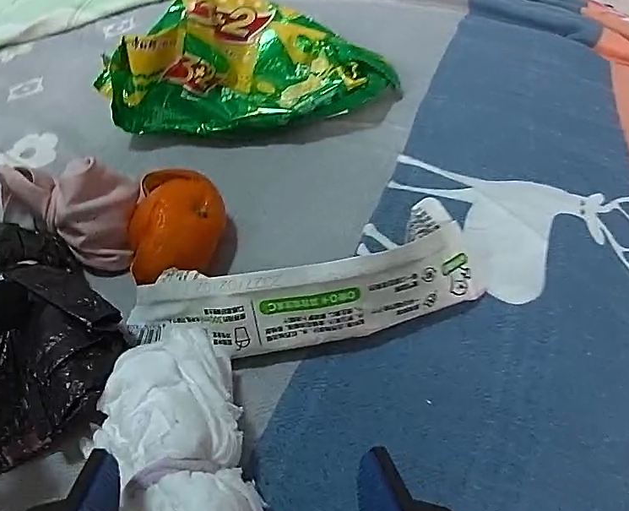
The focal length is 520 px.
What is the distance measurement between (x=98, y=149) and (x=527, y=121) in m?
0.26

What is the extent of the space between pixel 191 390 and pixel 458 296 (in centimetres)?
10.2

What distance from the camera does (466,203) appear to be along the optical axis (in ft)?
0.77

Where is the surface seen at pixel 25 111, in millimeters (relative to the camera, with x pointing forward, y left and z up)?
(343, 214, 118)

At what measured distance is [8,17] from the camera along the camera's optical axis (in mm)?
506

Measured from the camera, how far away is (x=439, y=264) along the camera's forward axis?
0.592 ft

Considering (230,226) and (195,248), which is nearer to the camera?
(195,248)

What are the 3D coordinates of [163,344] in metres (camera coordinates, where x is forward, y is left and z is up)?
(0.151, 0.046, -0.027)

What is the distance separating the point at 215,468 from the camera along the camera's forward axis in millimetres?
127

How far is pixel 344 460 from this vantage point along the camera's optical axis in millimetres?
151

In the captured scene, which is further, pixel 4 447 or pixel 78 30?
pixel 78 30

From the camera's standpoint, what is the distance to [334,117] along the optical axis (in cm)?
30.1

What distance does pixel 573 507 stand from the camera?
0.14m

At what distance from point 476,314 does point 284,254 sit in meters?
0.08

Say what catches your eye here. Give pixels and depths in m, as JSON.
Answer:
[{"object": "white tissue wad", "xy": [187, 453], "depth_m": 0.124}, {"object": "printed paper wrapper", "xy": [322, 301], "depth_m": 0.170}]

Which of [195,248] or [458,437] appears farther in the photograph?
[195,248]

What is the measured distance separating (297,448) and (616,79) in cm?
36.7

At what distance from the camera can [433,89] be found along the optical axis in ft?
1.06
